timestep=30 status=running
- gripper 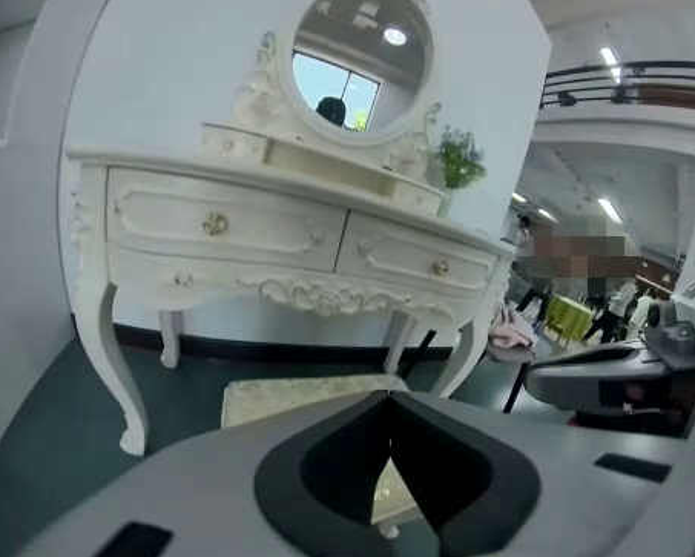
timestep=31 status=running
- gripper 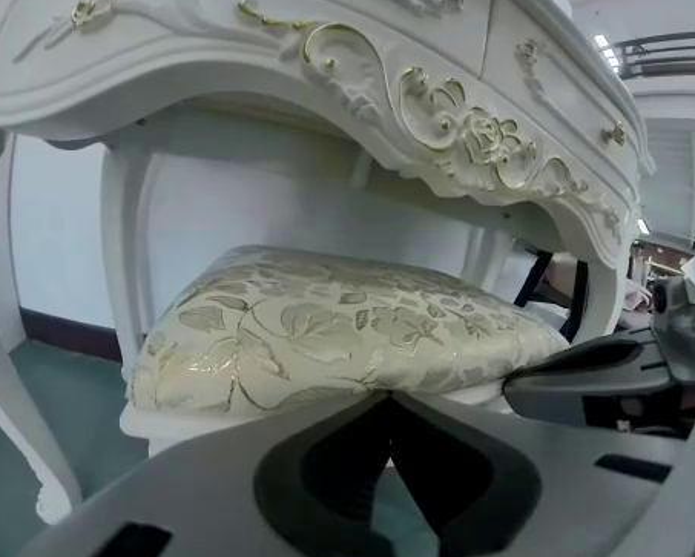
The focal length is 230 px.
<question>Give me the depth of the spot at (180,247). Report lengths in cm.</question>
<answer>47.9</answer>
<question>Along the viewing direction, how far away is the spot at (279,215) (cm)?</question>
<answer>50.0</answer>
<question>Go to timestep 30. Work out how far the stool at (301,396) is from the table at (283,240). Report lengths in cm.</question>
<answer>25.5</answer>
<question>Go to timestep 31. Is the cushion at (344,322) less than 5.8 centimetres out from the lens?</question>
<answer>No.</answer>
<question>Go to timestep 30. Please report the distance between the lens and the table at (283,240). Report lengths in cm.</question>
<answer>37.1</answer>
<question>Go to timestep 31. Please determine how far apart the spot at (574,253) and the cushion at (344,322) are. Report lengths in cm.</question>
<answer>32.1</answer>
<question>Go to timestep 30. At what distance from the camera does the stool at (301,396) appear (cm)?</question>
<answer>36.4</answer>
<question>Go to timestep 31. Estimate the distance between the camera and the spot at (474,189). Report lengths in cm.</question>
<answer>14.3</answer>
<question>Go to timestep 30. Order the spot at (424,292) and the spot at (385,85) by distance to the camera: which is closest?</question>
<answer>spot at (424,292)</answer>
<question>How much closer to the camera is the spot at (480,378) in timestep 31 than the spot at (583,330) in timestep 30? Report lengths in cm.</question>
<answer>203.9</answer>
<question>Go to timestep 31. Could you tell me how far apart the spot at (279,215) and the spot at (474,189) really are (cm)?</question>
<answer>43.5</answer>
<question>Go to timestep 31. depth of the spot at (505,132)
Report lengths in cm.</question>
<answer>12.8</answer>
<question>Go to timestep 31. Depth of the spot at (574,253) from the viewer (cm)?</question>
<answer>22.0</answer>
